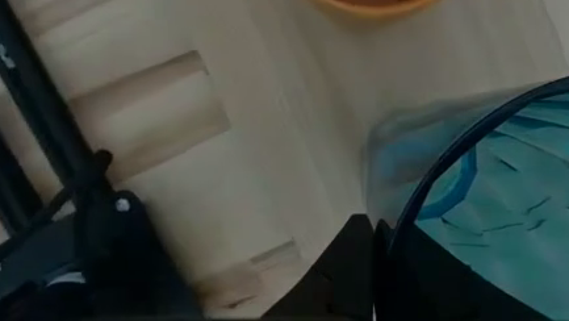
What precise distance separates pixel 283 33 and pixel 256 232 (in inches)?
5.92

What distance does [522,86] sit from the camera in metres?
0.25

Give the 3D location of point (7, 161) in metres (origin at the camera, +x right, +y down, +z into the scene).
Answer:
(-0.202, 0.001, 0.337)

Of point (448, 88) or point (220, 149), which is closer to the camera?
point (448, 88)

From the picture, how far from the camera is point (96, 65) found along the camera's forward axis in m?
0.32

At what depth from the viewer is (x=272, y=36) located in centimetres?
26.3

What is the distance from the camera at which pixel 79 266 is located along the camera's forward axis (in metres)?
0.31

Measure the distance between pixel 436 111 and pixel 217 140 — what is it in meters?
0.16

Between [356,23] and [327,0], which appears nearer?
[327,0]

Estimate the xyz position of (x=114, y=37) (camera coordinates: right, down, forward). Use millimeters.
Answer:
(-119, -87, 318)

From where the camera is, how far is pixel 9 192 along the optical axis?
33.3 centimetres

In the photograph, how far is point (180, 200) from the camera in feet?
1.09

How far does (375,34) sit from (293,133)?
79mm

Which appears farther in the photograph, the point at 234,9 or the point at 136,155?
the point at 136,155

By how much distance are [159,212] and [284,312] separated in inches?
11.51

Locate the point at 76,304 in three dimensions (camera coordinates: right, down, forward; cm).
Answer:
(-12.9, 9.0, 28.2)

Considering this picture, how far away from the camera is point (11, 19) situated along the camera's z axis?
12.58 inches

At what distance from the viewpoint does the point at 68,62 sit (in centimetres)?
32.6

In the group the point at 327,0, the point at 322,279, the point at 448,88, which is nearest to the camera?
the point at 322,279

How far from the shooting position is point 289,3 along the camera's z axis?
0.848 feet

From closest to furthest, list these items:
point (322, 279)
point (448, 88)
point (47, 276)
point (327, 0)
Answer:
point (322, 279), point (327, 0), point (448, 88), point (47, 276)

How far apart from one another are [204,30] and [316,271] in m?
0.23

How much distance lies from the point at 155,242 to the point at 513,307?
0.993ft
